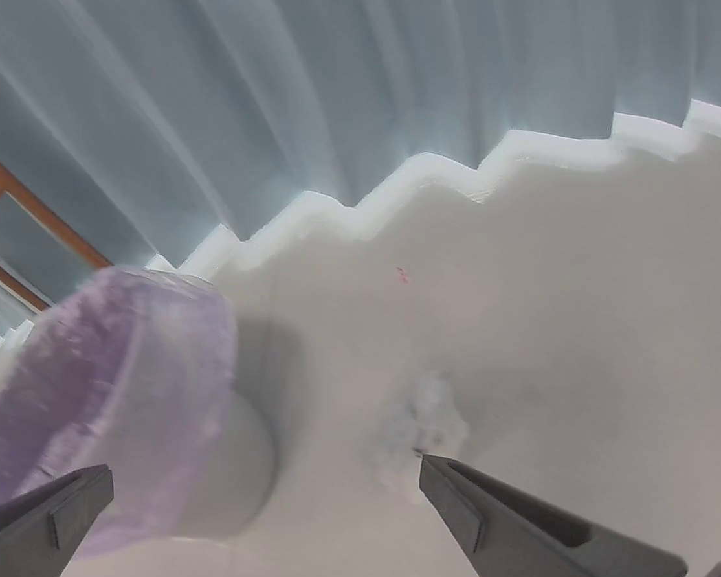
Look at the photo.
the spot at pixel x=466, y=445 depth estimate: 12.2 inches
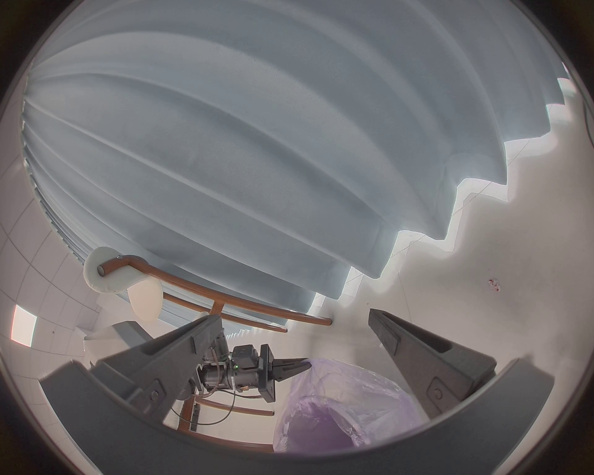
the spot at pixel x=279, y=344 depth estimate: 30.9 inches
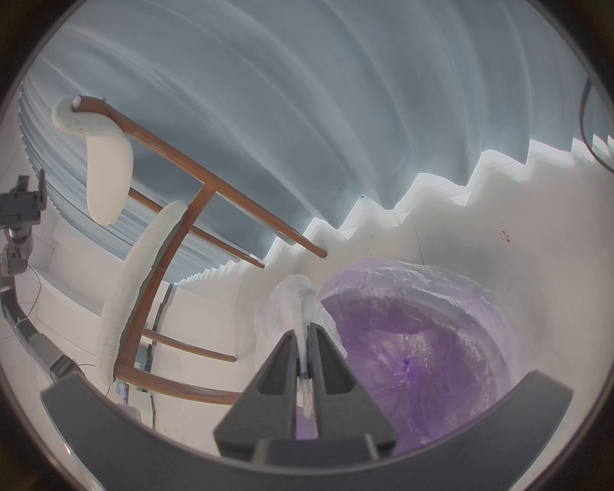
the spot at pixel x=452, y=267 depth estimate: 11.2 inches
